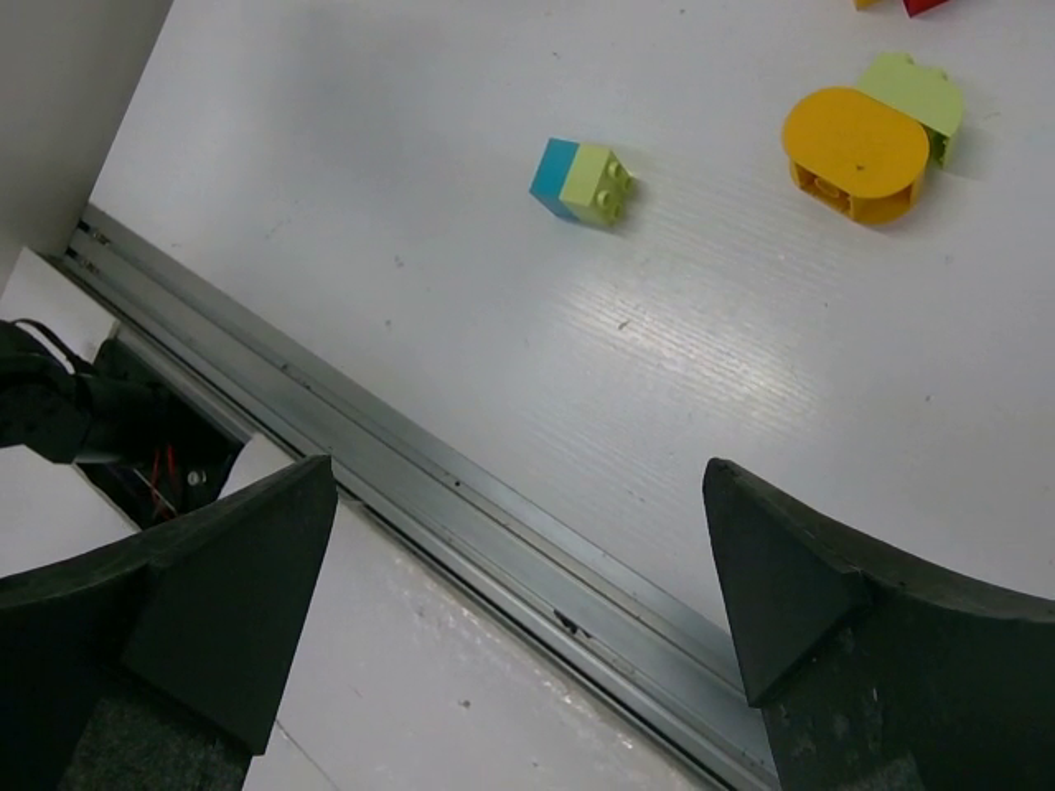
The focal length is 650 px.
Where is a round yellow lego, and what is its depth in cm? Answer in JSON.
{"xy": [859, 155], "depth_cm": 27.5}
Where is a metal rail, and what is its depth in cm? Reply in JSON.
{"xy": [653, 658], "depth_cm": 31.6}
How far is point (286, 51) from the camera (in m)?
0.508
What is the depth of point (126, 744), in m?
0.078
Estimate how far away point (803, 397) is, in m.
0.300
